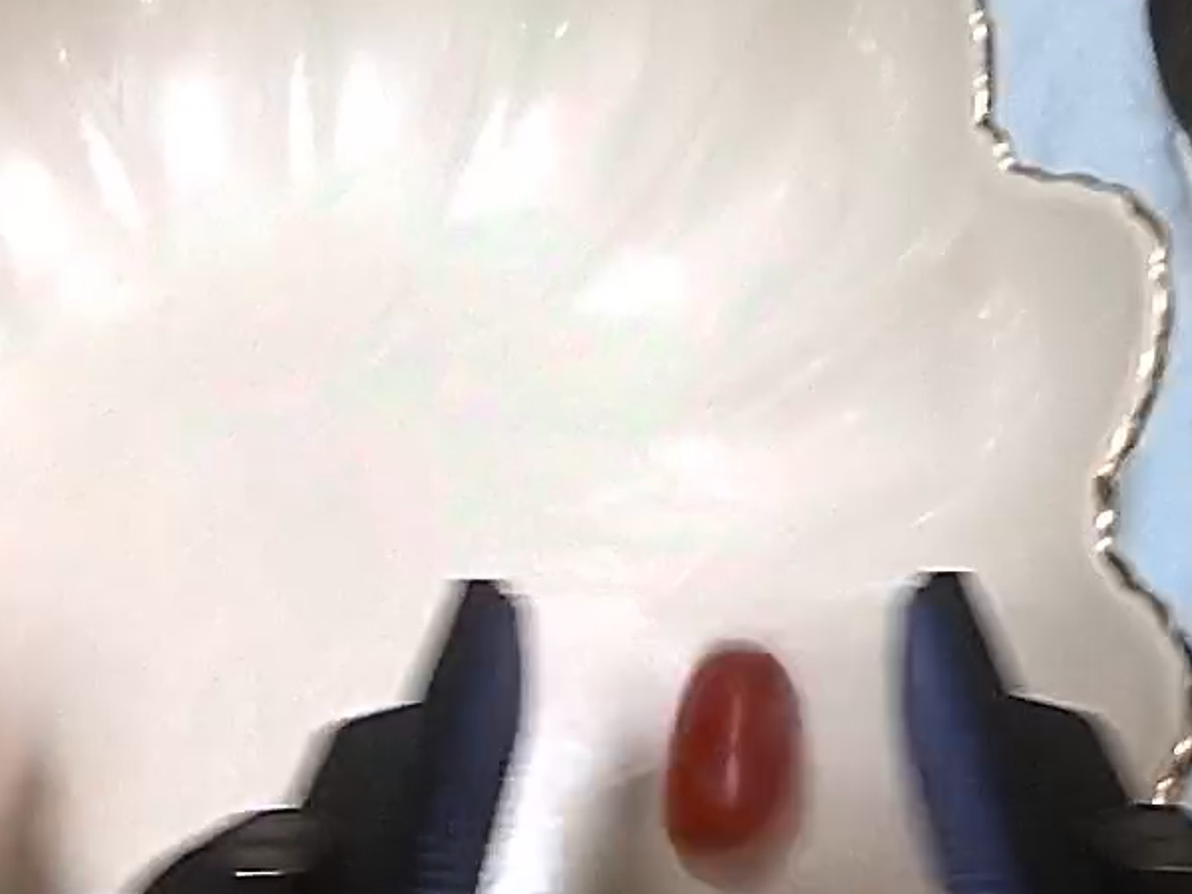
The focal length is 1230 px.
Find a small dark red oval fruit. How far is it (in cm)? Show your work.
Pixel: (741, 709)
Edge pixels: (669, 749), (798, 759)
Apparent span = √((798 - 669)² + (759 - 749)²) = 129 px
Physical span ≈ 1.8 cm
Distance from the camera = focal length × physical span / apparent span = 1230 × 1.8 / 129 = 17.2 cm
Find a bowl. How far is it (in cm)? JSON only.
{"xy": [265, 251], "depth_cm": 23.9}
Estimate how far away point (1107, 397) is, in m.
0.15
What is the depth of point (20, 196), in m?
0.23
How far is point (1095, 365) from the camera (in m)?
0.15
